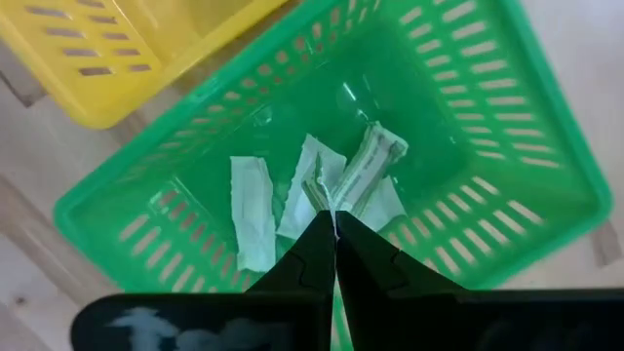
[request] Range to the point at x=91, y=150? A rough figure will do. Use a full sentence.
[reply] As far as I can tell, the point at x=91, y=150 is 6 inches from the camera.
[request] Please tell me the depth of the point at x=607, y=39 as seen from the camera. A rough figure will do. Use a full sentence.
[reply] The point at x=607, y=39 appears at a camera distance of 6 inches.
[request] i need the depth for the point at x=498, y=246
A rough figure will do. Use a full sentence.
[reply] Looking through the camera, the point at x=498, y=246 is about 5 inches away.
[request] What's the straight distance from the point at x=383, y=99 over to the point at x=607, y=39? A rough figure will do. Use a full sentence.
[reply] Between the point at x=383, y=99 and the point at x=607, y=39, the distance is 4 inches.
